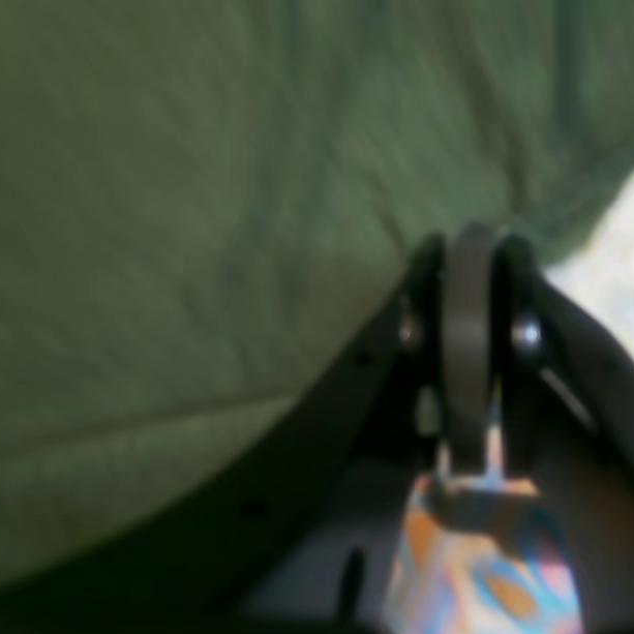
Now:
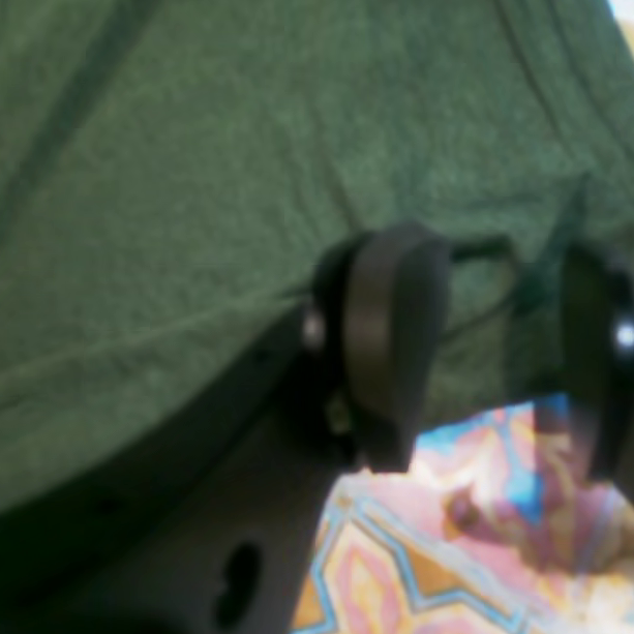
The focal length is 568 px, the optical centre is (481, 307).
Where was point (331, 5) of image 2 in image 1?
out of view
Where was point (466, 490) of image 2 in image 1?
hidden
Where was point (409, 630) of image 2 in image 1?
hidden
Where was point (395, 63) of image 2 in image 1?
out of view
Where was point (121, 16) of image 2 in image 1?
out of view
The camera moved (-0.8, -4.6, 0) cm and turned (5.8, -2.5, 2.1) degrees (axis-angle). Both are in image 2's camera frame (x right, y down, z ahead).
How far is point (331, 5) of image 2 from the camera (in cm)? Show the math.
Match in image 1: out of view, so can't triangulate
Depth by eye ≈ 21.7 cm
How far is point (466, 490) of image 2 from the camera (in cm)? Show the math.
Match in image 1: hidden, so can't triangulate
Depth by eye ≈ 17.7 cm
